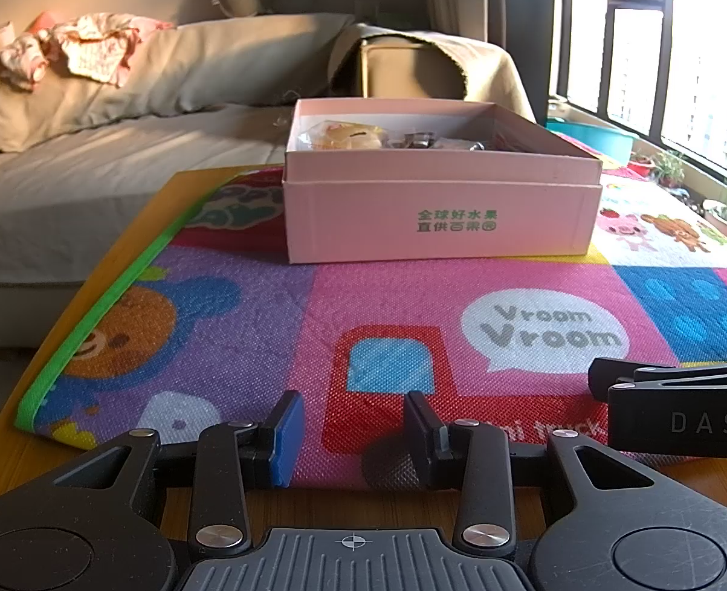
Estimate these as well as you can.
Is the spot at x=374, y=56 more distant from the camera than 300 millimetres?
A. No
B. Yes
B.
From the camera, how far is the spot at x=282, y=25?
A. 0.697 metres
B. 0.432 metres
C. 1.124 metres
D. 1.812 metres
C.
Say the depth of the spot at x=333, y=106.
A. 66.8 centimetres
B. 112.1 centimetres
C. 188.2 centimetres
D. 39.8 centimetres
D.
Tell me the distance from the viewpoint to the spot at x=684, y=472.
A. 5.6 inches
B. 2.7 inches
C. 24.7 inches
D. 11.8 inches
A.
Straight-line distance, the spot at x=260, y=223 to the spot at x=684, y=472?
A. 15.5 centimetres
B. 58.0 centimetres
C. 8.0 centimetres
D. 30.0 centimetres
D.
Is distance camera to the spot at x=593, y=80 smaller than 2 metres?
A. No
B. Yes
A.
